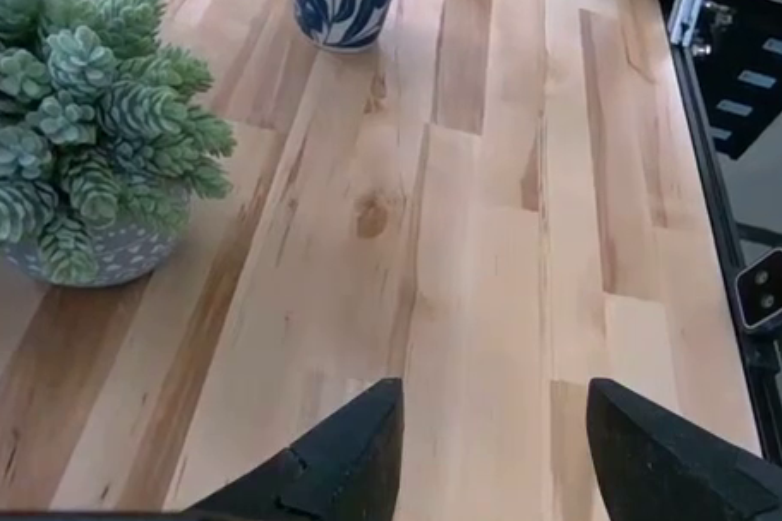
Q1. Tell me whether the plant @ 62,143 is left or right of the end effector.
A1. Left

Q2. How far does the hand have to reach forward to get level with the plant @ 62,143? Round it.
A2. Around 11 centimeters

